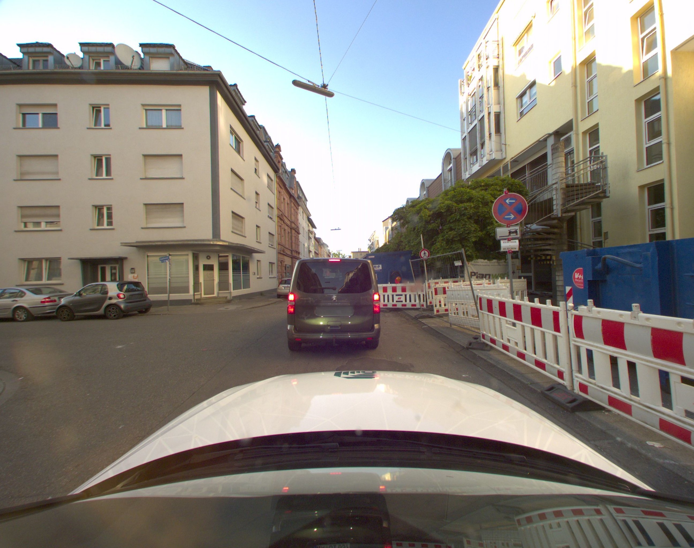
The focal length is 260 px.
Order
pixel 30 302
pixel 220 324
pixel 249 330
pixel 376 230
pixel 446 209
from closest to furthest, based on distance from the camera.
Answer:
pixel 249 330 → pixel 220 324 → pixel 446 209 → pixel 30 302 → pixel 376 230

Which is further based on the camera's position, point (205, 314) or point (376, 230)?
point (376, 230)

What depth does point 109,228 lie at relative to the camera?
1434 cm

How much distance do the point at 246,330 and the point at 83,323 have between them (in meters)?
7.57

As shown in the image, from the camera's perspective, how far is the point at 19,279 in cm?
1401

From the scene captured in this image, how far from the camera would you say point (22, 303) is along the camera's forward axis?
10642 millimetres

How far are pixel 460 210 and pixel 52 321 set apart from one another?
55.3 ft

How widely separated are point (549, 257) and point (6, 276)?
26.2m

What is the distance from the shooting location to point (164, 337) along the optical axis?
6.86m

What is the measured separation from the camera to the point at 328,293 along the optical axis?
4.87 metres

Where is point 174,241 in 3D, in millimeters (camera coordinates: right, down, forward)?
(-9792, -1700, 14315)

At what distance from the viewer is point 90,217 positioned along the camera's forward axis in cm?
1417

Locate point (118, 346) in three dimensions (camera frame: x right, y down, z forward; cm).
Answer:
(-552, 173, 615)

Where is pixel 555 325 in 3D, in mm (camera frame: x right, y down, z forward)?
(2443, 631, 3108)

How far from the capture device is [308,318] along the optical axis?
485cm

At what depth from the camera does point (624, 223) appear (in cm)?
906

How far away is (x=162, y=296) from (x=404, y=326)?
1373 cm

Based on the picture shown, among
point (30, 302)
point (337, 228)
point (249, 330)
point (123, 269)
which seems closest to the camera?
point (249, 330)

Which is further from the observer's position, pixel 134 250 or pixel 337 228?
pixel 337 228

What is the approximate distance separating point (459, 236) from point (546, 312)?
22.0ft

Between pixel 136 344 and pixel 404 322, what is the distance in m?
7.28

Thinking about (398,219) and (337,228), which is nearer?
(398,219)

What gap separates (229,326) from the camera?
26.5 feet
